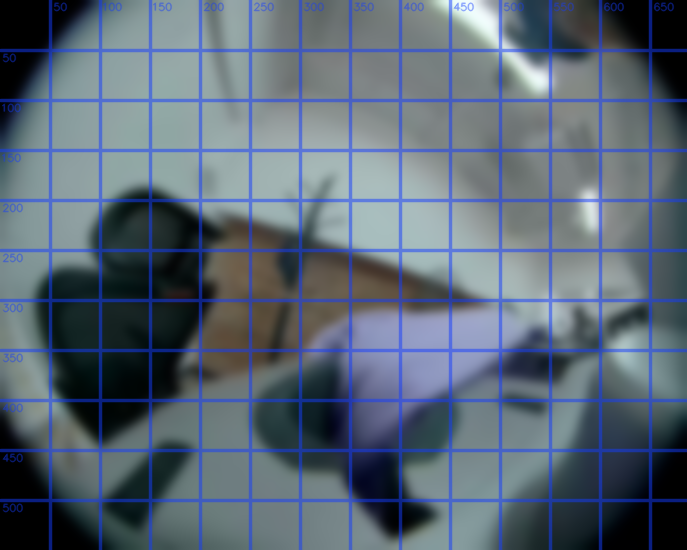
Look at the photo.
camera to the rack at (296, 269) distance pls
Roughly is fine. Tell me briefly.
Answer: 0.9 metres, roughly.
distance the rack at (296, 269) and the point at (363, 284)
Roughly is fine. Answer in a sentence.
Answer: It's about 0.7 metres.
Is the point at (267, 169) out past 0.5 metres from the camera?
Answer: yes
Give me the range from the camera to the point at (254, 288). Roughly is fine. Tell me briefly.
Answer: 1.2 metres or so.
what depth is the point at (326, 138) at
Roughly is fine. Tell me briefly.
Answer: 1.3 metres from the camera.
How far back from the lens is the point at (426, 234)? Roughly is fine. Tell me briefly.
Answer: 1.5 metres from the camera.
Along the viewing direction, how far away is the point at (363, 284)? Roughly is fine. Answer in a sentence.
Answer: The depth is 1.4 metres.
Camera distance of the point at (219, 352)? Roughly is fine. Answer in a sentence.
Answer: The depth is 1.1 metres.
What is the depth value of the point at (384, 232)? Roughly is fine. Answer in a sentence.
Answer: Its depth is about 1.4 metres.
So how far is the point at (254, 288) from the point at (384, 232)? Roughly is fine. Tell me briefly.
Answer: Looks like 1.2 metres.
